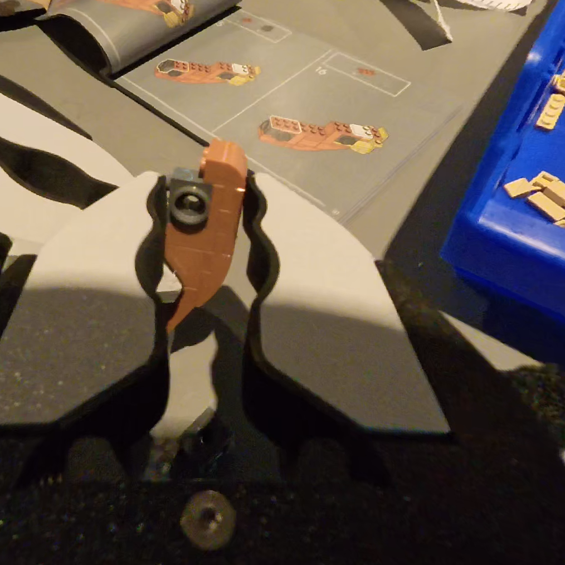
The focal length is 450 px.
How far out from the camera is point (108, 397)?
0.218ft

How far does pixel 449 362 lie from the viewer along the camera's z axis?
8.2 cm

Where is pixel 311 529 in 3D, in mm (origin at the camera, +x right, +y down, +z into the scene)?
(2, 26, 55)

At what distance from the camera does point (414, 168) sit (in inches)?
9.75

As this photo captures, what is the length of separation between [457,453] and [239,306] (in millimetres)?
136

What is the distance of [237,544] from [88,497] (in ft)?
0.057

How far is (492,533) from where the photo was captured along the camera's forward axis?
63 millimetres

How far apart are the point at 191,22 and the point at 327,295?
28.0 cm

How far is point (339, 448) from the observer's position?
2.63 inches

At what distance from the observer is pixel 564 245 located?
0.529 feet

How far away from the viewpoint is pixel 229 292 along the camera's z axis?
202mm

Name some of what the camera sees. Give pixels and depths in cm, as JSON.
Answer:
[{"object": "instruction booklet", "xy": [279, 93], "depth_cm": 27.0}, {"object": "blue bin", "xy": [540, 290], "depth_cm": 17.3}]

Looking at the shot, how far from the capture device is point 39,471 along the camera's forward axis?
6.1 cm

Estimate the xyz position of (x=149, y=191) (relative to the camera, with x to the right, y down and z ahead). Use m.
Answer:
(-0.035, -0.024, 0.108)
